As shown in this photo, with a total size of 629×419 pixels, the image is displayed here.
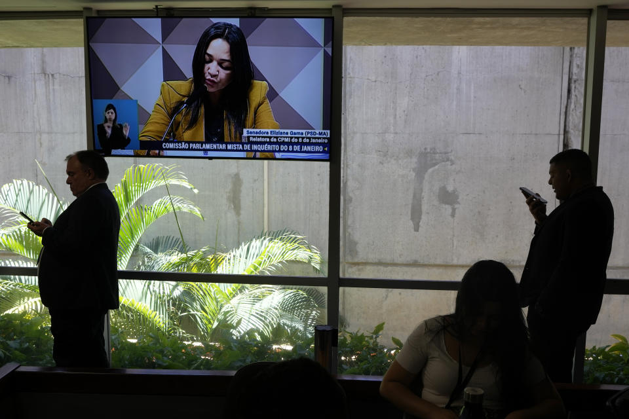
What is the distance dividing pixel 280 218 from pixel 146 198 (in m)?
0.99

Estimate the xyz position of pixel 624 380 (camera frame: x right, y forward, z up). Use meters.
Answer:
(2.03, 3.46, -1.12)

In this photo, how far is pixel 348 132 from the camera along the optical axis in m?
3.68

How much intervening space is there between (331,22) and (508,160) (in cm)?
153

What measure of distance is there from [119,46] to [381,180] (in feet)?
6.42

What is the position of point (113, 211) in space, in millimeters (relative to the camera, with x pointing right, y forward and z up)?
(-1084, 2844, -12)

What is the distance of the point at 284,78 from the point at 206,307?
1.66m

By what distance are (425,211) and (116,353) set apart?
2422mm

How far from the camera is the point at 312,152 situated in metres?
3.40

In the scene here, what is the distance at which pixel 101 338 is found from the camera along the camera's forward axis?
114 inches

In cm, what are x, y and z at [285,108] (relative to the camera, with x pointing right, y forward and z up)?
(-18, 339, 65)

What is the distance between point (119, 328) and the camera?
3814 mm

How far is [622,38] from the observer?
353cm

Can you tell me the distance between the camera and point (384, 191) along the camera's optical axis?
3.72 m

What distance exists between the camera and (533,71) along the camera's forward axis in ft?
11.7

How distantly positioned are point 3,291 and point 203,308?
60.2 inches

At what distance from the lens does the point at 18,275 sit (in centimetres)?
381

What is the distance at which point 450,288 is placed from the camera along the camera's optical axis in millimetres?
3561
